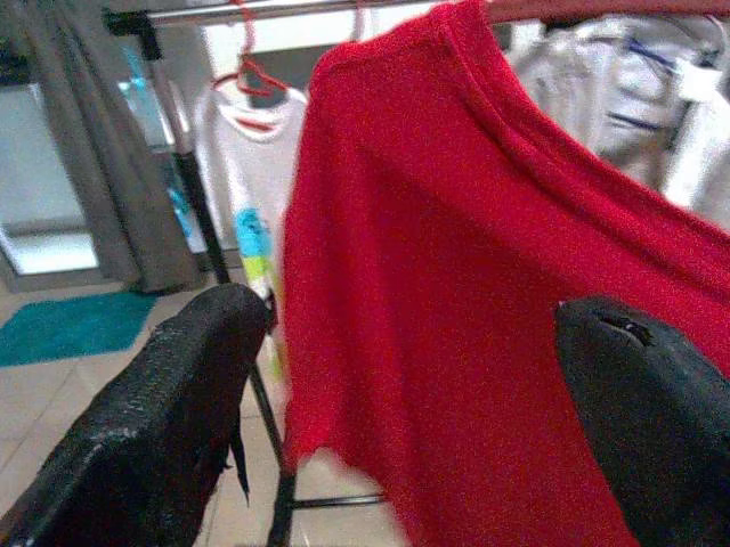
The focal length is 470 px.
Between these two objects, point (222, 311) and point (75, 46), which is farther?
point (75, 46)

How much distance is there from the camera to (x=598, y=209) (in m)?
0.165

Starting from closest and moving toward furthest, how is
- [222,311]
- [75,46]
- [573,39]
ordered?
1. [222,311]
2. [573,39]
3. [75,46]

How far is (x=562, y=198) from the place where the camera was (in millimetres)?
170

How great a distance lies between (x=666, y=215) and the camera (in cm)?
15.7

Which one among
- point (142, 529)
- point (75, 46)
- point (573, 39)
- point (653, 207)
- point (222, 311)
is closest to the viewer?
point (142, 529)

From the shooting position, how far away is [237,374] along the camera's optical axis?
83 millimetres

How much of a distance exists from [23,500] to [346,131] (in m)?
0.181

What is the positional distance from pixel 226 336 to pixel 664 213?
150mm

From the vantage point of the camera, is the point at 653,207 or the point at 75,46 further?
the point at 75,46

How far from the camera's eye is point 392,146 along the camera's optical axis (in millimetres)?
192

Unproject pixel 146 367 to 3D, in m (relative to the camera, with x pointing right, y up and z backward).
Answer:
(-0.034, -0.014, -0.069)

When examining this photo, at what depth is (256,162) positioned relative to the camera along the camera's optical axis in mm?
668

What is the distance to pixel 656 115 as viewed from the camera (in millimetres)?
566

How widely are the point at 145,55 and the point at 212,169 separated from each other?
8.44 inches

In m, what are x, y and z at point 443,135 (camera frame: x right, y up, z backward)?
(0.028, 0.054, -0.178)

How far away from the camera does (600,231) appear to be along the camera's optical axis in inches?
6.61

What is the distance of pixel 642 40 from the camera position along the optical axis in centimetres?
60.5

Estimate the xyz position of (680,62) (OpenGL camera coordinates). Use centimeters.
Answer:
(37.7, 25.9, -56.1)

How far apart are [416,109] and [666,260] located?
10.5 cm

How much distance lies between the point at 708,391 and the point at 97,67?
1.564 metres

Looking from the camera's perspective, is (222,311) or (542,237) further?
(542,237)
